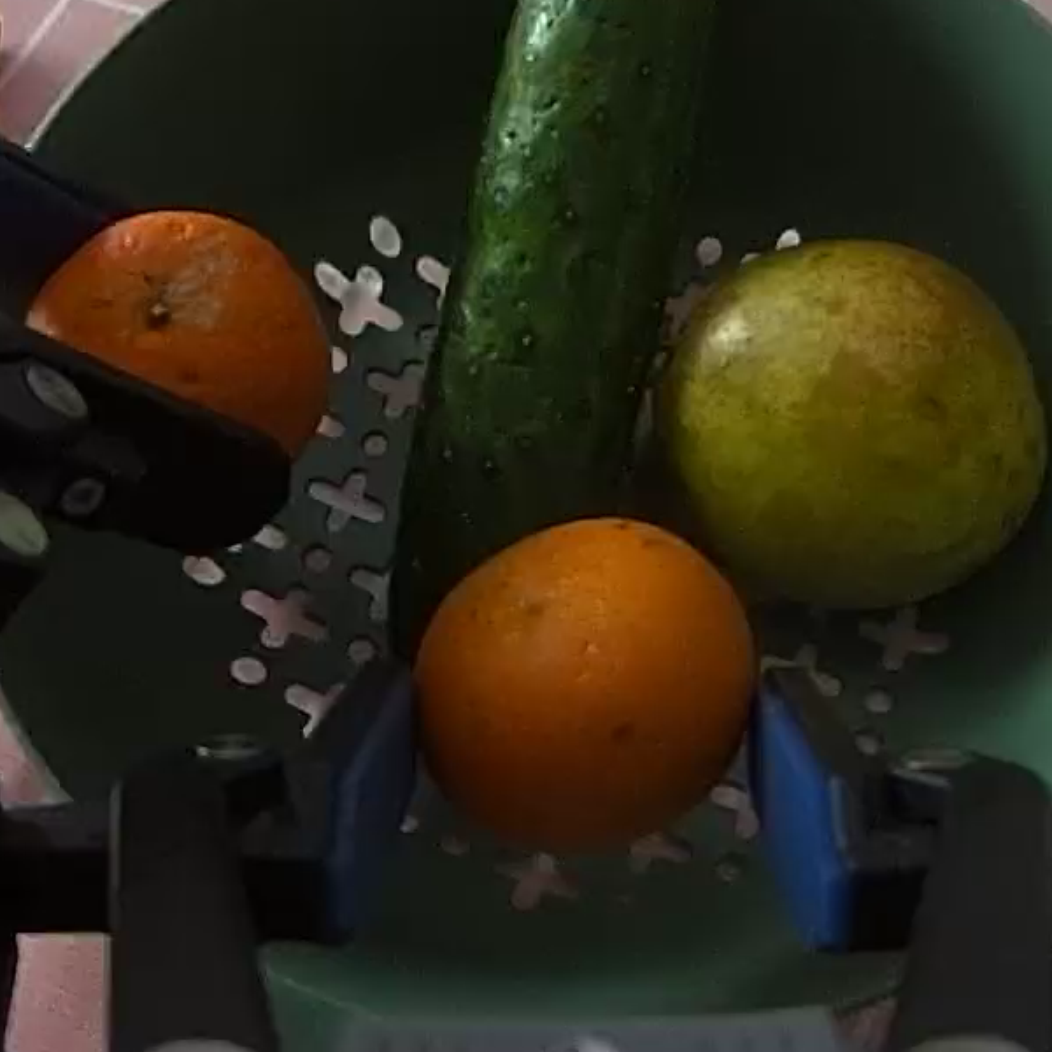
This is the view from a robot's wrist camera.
If the cucumber and the yellow-green round fruit near <854, 416> traded places in a tray, with the yellow-green round fruit near <854, 416> moving to where the cucumber is, which way in the image would the yellow-green round fruit near <854, 416> move, left or right?
1) left 2) right
1) left
If the image is turned a quarter turn clockwise, does the cucumber end up lower or higher than the yellow-green round fruit near <854, 416>?
1) higher 2) lower
1) higher
After a quarter turn to the right, which edge would the green bowl near <309, 92> be closer to, the bottom or top?
1) top 2) bottom
1) top
